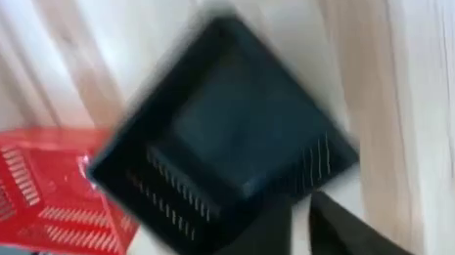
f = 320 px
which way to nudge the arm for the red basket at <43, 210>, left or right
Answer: Left, judging by the image.
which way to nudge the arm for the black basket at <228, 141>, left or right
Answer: Left, judging by the image.
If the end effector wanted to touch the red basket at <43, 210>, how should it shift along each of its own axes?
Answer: Move the gripper 0.257 meters left, 0.124 meters down and 0.201 meters forward.
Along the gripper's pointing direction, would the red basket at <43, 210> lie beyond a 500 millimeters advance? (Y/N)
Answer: N.
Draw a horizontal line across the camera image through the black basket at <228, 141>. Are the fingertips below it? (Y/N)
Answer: Y.
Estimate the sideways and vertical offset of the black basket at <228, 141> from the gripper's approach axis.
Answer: Go 0.044 meters left and 0.029 meters down.
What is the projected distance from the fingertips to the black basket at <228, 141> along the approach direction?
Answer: It's 0.155 meters.
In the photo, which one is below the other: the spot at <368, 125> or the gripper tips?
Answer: The gripper tips appear below the spot at <368, 125> in the photo.
